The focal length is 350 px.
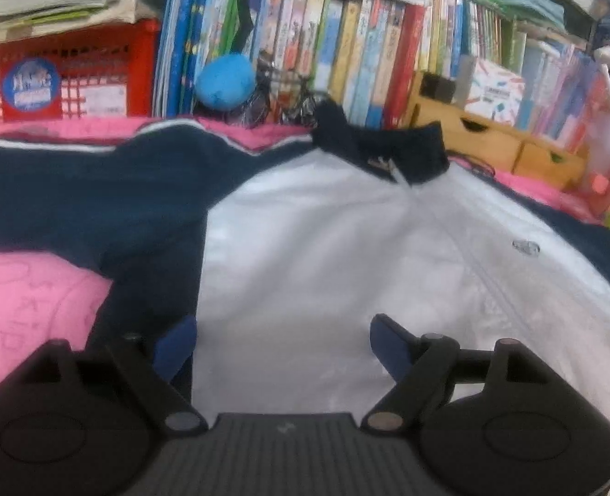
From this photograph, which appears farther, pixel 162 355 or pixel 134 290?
pixel 134 290

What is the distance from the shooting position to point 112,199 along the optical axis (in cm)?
21.1

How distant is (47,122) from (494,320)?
50.9 cm

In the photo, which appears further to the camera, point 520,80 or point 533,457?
point 520,80

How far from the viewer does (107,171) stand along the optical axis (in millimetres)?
244

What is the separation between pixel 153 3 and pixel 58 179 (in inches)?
10.43

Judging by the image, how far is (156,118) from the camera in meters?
0.372

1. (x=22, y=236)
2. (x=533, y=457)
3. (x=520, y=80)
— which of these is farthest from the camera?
(x=520, y=80)

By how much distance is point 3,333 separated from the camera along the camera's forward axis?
11.6 cm

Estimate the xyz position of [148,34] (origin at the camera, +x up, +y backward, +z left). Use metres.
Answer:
(0.251, -0.319, 0.181)

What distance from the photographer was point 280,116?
1.435 feet

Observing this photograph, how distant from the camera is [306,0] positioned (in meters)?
0.377

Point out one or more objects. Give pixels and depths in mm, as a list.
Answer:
- red basket (51,77): 313 mm
- blue ball (225,80): 358 mm

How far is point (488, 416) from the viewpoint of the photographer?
0.188ft

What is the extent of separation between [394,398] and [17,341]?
0.539ft

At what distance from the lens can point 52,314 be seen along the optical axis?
14.0cm

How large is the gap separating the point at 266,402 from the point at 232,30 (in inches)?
16.28

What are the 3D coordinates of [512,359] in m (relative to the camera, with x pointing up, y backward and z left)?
(-0.032, -0.082, -0.060)
